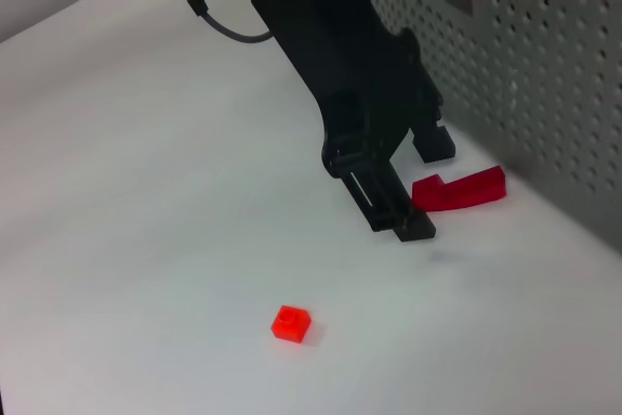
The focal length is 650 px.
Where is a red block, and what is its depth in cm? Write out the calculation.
Position in the image: (291, 324)
Edge pixels: (273, 319), (308, 328)
Size in pixels = √((308 - 273)² + (328 - 319)²) = 36 px
True size ≈ 1.9 cm
Distance from the camera = focal length · true size / size in pixels = 650 · 1.9 / 36 = 34.3 cm
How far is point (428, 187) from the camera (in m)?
0.367
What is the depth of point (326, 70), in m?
0.276
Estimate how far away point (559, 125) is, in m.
0.298
